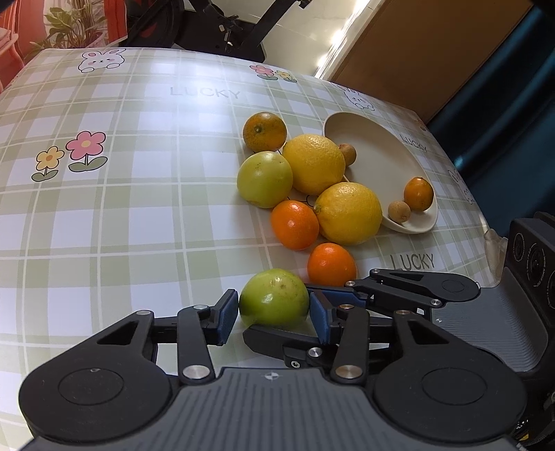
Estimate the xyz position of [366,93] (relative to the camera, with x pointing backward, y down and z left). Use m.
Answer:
(-0.596, -0.374, -0.241)

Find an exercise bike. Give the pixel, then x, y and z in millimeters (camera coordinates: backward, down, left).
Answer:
(222, 25), at (-592, -629, 159)

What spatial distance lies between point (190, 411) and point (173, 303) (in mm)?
115

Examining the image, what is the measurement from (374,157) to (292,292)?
26.8 cm

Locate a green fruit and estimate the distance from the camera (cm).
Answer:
[274,302], 13.0 cm

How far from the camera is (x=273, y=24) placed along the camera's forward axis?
0.703m

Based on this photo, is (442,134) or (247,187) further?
(442,134)

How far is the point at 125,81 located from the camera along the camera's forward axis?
22.9 cm

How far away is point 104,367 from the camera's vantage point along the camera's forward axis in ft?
0.175

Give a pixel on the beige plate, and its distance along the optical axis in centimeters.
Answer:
(378, 139), 34.3 centimeters

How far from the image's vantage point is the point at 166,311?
14.7cm

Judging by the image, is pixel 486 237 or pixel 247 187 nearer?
pixel 247 187

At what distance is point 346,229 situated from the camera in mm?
193

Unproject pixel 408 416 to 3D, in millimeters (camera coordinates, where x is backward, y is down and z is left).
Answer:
(-41, 40, -29)

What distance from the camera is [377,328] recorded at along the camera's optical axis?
0.090 metres

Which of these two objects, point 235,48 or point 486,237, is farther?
point 235,48

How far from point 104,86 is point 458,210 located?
56.3cm

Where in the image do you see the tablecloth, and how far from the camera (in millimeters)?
(104, 209), 159 millimeters

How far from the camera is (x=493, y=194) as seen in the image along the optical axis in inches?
18.55

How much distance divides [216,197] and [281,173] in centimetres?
5.5

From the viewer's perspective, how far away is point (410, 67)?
0.499 meters
